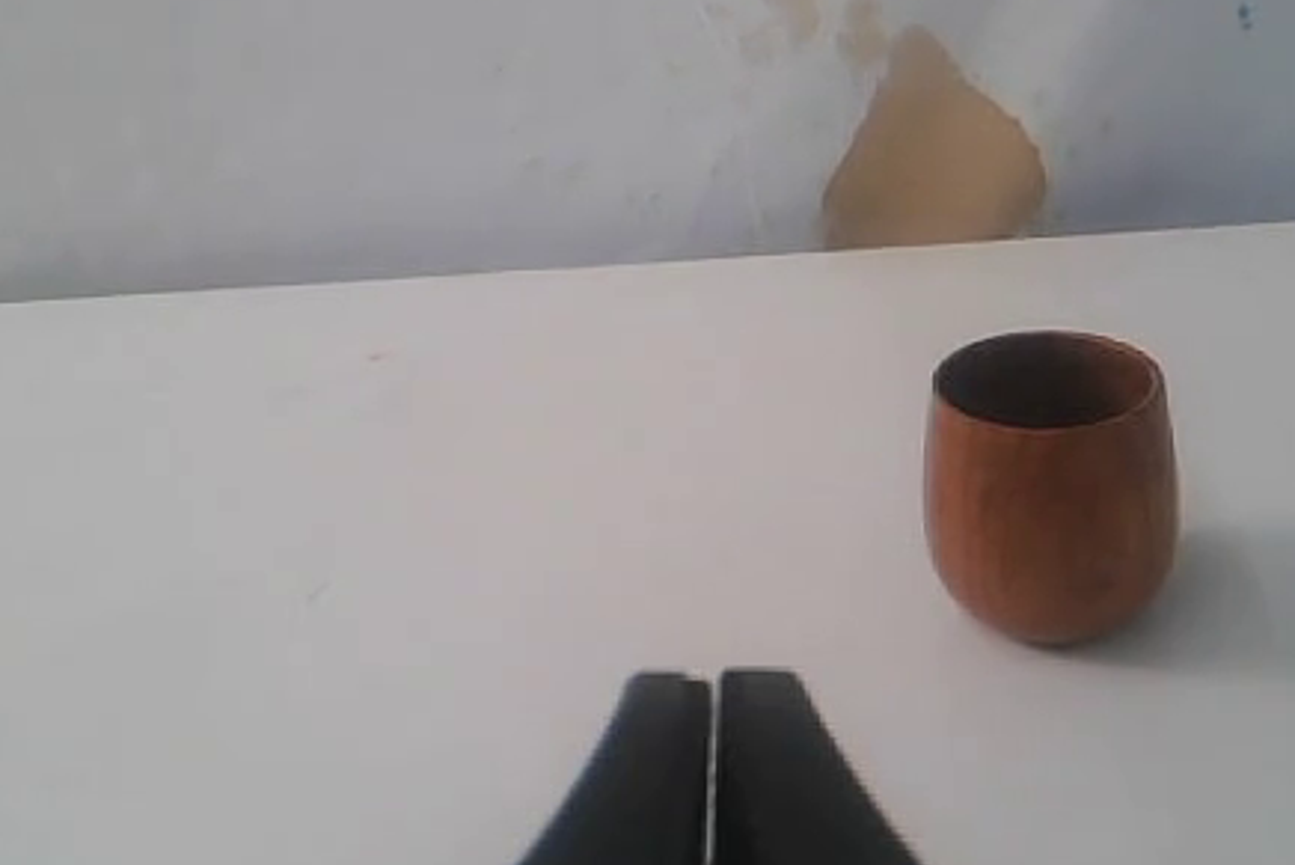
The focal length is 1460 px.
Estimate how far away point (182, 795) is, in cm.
41.7
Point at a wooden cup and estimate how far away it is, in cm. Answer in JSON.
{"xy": [1049, 483], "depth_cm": 40.0}
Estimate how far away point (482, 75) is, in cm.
74.3
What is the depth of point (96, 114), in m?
0.767
